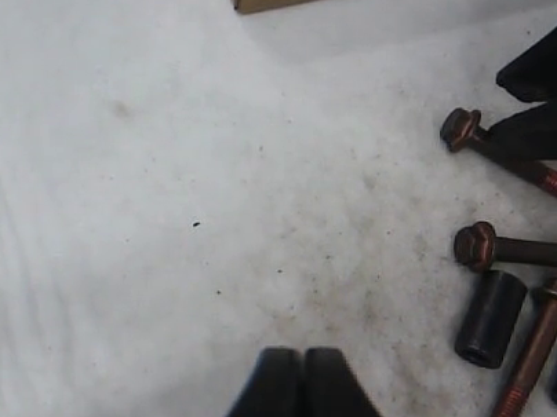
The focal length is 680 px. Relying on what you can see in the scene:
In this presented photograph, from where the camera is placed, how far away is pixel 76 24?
27.3 centimetres

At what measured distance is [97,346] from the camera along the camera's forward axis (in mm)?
235

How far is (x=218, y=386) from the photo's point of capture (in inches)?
9.42

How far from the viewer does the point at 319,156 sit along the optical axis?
0.28 metres

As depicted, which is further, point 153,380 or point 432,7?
point 432,7

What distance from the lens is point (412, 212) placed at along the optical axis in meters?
0.28

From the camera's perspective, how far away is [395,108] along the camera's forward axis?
0.953 feet

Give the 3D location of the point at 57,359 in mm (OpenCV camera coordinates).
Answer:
(-74, 51, 232)

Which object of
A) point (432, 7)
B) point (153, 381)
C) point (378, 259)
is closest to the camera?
point (153, 381)

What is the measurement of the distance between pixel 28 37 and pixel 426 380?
20.1 cm

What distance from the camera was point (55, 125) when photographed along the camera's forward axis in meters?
0.26

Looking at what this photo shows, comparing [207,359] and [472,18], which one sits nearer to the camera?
[207,359]

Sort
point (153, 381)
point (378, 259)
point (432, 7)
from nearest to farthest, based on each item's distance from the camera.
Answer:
point (153, 381) → point (378, 259) → point (432, 7)

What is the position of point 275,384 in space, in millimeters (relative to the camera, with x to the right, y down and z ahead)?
(0, 26, 100)

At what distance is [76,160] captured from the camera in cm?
25.5

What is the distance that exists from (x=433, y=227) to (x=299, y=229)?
5.6 centimetres

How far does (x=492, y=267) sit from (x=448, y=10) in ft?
0.40

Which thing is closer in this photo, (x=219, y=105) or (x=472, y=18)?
(x=219, y=105)

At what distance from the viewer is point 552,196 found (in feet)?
0.96

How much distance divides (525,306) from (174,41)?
0.18m

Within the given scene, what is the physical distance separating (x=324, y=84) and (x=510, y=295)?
113mm

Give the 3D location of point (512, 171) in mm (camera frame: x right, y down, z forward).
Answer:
(99, -16, 287)

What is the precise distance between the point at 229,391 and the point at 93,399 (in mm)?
46
